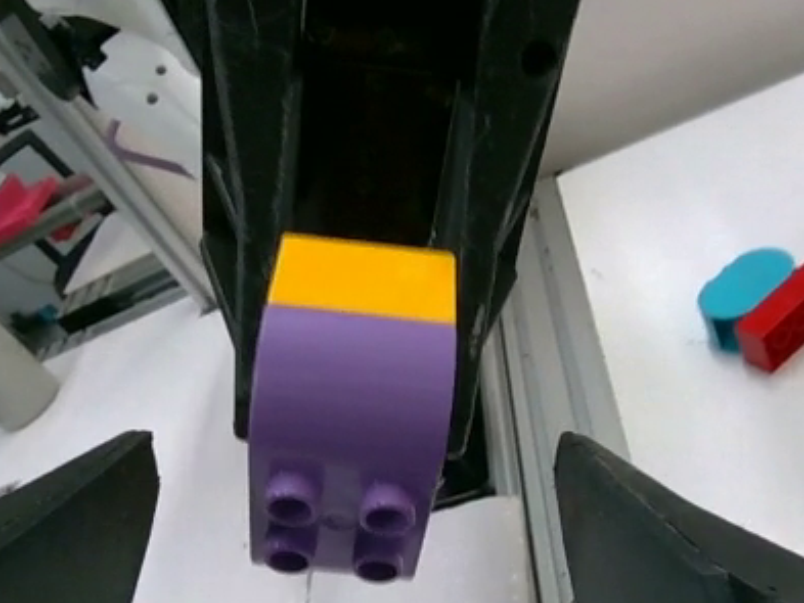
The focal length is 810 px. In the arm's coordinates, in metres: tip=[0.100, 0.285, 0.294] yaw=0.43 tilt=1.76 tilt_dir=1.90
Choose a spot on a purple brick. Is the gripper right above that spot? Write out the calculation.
Purple brick: pixel (346, 413)
Going straight down, the gripper lands: below the image
Error right in the image: about 0.010 m
Error up in the image: about -0.012 m, ignoring height (the point only appears above the landing spot because of the viewpoint)
Image right, in the arm's axes = (cos(yaw), sin(yaw)) = (cos(0.43), sin(0.43)) = (0.909, 0.417)
Image up, in the arm's axes = (-sin(yaw), cos(yaw)) = (-0.417, 0.909)
Move = error right * image right + error up * image up = 0.010 * (0.909, 0.417) + (-0.012) * (-0.417, 0.909) = (0.014, -0.007) m
New position = tip + move = (0.100, 0.285) + (0.014, -0.007) = (0.114, 0.278) m
Distance to move = sqrt(0.014^2 + (-0.007)^2) = 0.016 m
Lined up (within 0.02 m)? 0.016 < 0.02, so yes
